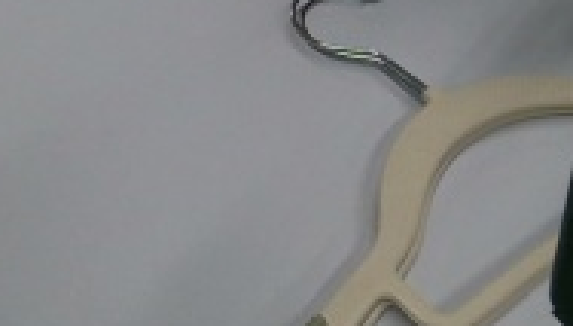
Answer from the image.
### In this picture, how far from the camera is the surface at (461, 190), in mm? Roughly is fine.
approximately 250 millimeters

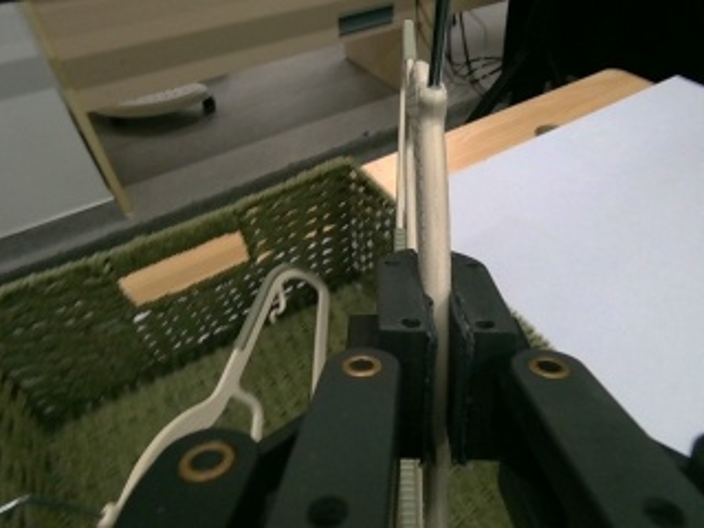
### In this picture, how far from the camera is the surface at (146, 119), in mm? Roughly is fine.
approximately 1839 millimeters

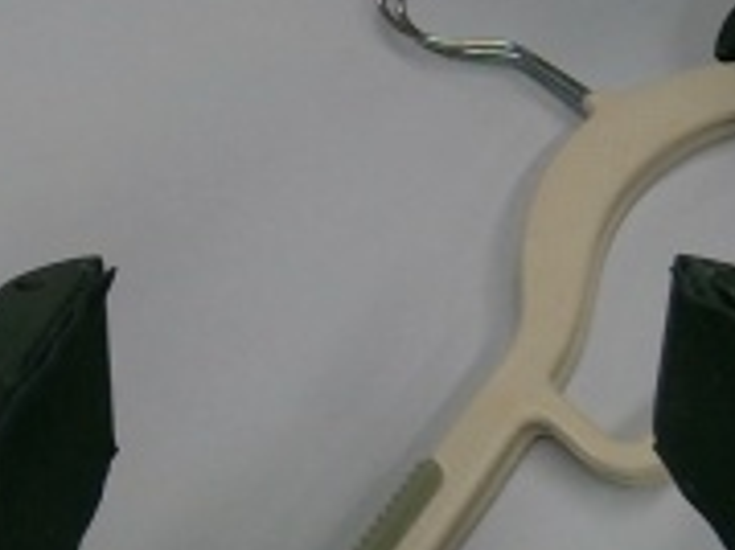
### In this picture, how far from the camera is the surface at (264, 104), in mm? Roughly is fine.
approximately 235 millimeters

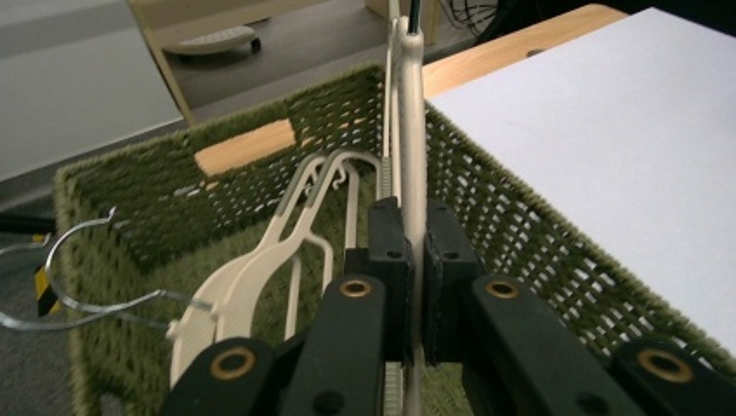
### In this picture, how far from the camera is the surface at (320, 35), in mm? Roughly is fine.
approximately 1891 millimeters

